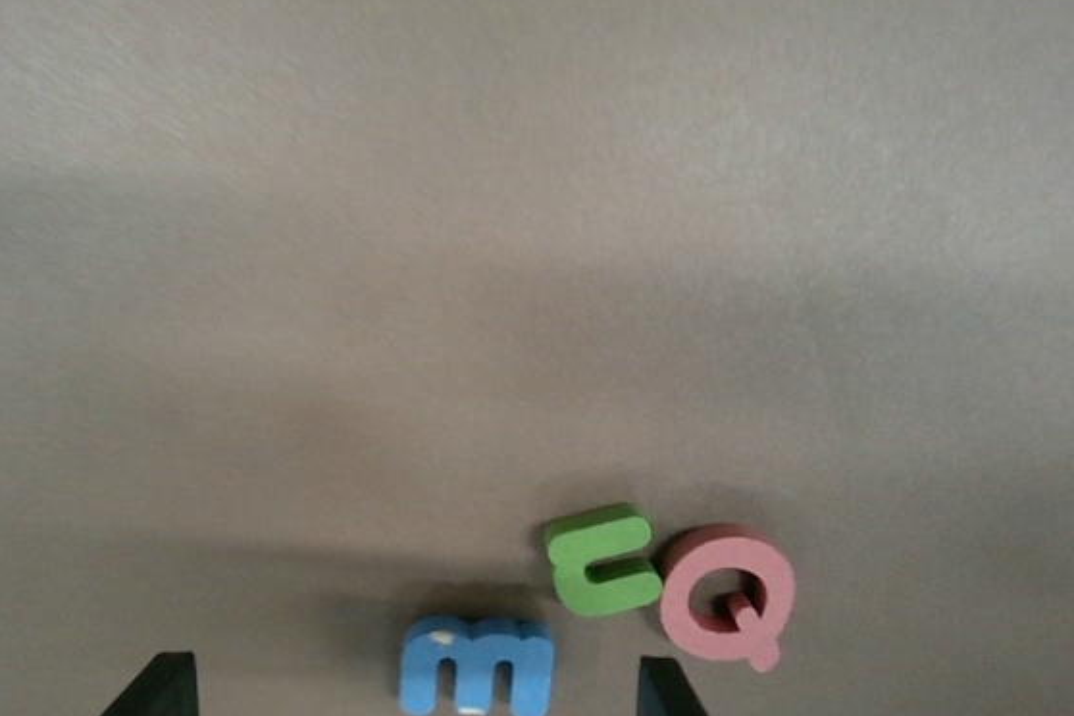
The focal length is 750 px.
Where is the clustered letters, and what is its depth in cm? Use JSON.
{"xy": [611, 605], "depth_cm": 17.5}
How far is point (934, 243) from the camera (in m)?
0.162
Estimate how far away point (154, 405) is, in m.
0.169
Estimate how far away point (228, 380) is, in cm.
16.7
